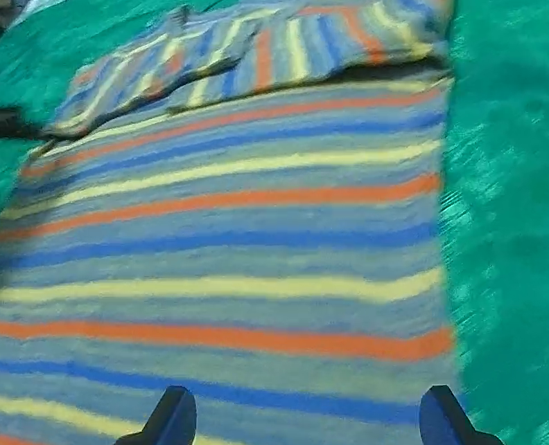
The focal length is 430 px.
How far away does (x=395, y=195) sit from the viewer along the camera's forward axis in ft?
0.688

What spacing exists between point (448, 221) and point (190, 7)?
437 millimetres

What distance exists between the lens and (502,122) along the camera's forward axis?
21.8 centimetres

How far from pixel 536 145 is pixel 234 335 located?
0.186 meters

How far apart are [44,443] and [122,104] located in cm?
29.6

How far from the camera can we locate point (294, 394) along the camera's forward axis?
16.5 cm

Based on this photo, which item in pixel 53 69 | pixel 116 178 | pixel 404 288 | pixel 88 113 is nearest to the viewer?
pixel 404 288

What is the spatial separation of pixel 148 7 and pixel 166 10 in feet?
0.246

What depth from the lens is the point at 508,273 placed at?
0.164 m

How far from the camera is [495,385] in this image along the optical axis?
13.9 centimetres

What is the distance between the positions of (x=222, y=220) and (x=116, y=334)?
0.086 metres

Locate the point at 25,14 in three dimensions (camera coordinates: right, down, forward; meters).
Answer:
(-0.994, -0.875, 1.371)

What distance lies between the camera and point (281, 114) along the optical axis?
0.284 m

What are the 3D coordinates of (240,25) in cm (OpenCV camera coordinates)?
(-3.6, -19.9, 39.7)

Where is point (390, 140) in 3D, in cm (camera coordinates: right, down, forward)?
(6.5, -4.8, 23.6)

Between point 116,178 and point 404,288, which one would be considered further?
point 116,178

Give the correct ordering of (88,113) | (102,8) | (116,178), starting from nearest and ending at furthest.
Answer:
(116,178)
(88,113)
(102,8)

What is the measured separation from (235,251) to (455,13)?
0.275 metres

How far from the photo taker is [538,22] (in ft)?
0.878

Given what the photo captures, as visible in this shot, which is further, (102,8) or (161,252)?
(102,8)

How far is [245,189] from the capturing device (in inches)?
9.76

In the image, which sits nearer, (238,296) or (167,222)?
(238,296)

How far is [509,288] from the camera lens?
159 mm
